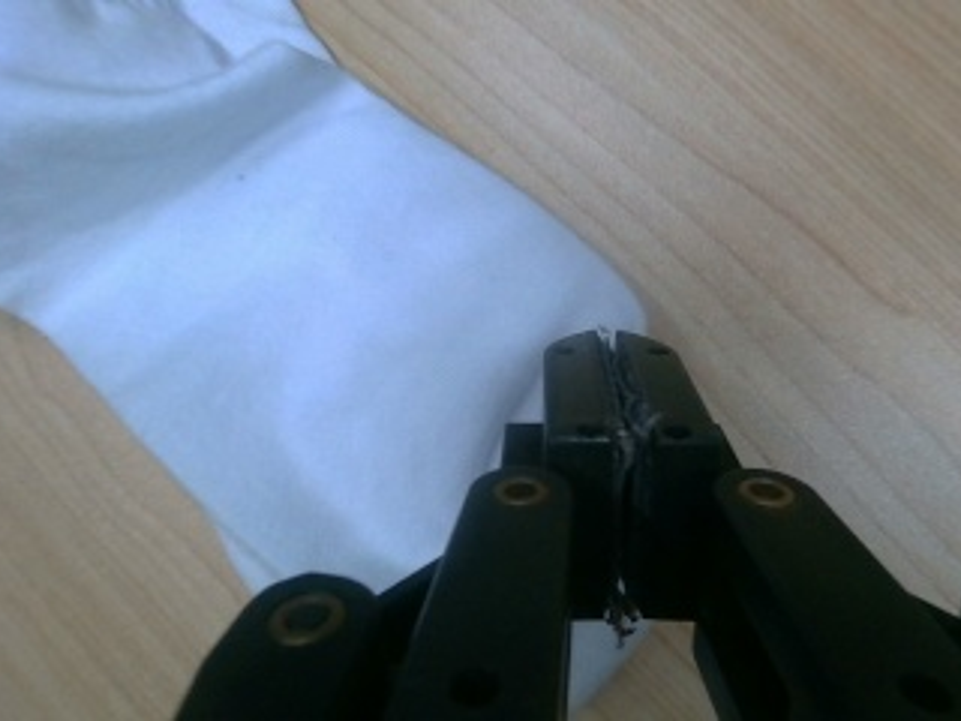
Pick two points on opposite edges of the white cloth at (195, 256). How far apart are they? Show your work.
Actual span ≈ 8.5 cm
Endpoints: (87, 378), (353, 80)
Span in pixels = sqrt((353 - 87)^2 + (378 - 80)^2) = 399 px
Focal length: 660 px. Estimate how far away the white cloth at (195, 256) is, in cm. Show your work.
Distance from the camera = focal length * actual span / span in pixels = 660 * 8.5 / 399 = 14.1 cm
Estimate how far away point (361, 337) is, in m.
0.136
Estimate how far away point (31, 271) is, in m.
0.138
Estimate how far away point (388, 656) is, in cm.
6.0
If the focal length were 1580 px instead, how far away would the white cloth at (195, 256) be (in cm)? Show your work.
Distance from the camera = focal length * actual span / span in pixels = 1580 * 8.5 / 399 = 33.7 cm
